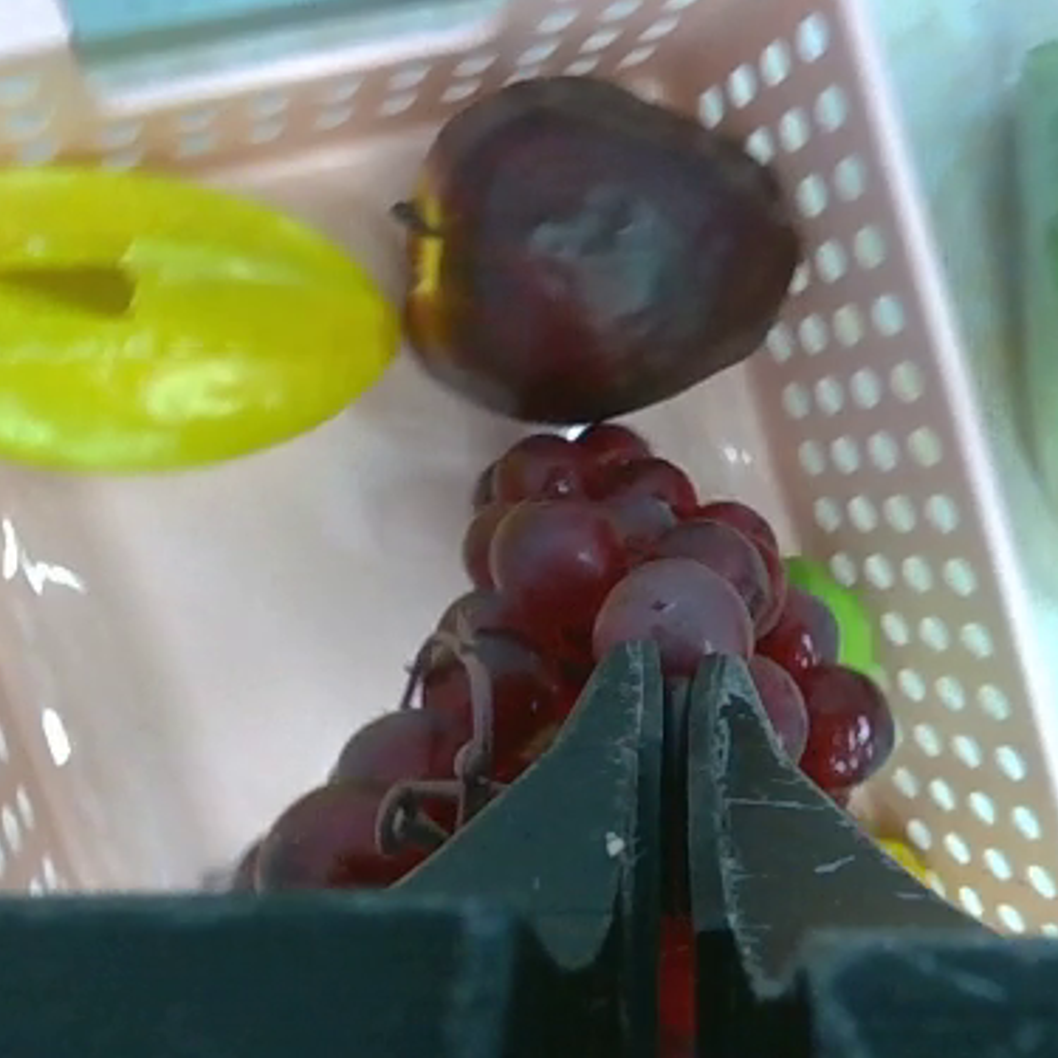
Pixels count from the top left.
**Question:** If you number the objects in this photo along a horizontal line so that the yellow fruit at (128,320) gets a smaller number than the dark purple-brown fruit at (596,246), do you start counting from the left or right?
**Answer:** left

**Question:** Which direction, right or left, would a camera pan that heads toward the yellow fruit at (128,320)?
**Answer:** left

